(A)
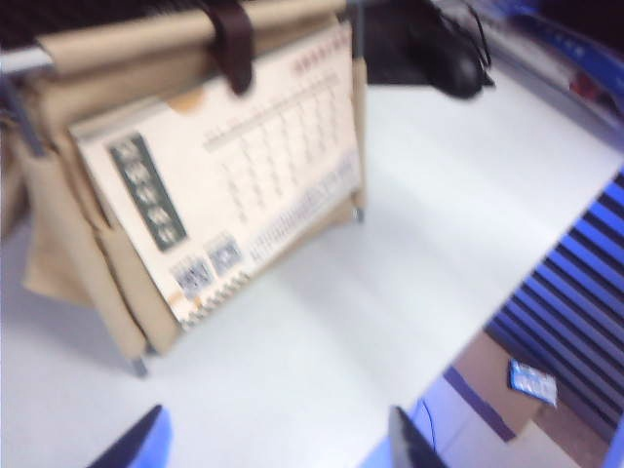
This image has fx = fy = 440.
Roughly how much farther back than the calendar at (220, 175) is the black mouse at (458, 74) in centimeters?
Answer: 27.7
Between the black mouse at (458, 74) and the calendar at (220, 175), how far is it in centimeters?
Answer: 37.7
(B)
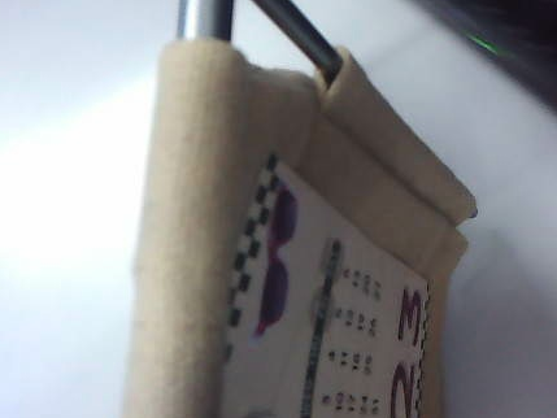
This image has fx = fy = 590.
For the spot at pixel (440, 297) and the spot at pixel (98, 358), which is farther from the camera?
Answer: spot at pixel (98, 358)
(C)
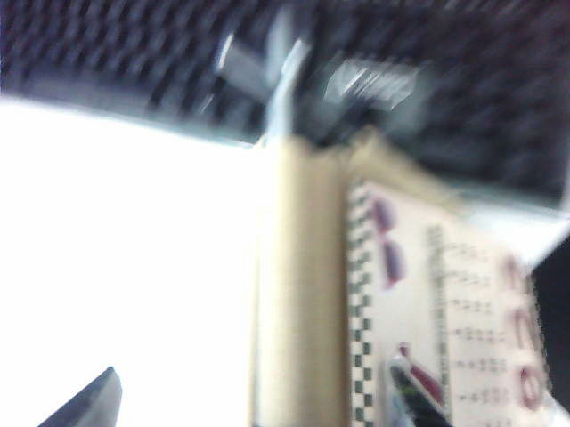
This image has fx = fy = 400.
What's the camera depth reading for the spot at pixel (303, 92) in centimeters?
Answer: 24.1
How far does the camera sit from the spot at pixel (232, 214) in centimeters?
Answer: 27.3
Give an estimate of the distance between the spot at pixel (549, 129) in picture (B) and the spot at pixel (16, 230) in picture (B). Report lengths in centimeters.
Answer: 23.7
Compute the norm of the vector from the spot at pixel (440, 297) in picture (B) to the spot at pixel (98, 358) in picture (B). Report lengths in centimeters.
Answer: 14.2
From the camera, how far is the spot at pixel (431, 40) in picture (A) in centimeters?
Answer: 53.1
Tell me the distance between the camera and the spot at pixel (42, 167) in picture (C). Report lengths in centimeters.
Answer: 32.3
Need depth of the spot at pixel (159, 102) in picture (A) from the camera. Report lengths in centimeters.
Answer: 19.0
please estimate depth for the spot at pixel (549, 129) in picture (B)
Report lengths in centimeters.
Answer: 23.8
